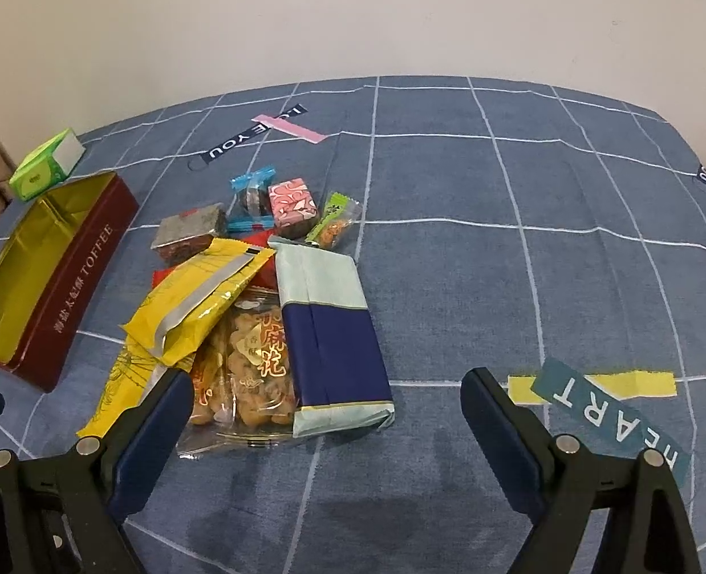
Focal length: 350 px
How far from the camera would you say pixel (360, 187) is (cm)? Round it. 30 centimeters
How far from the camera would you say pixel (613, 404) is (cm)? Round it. 16 centimeters
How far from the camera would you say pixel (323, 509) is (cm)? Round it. 16 centimeters
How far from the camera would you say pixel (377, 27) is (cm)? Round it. 38 centimeters
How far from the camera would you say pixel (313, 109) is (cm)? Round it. 40 centimeters
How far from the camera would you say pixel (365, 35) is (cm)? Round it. 39 centimeters
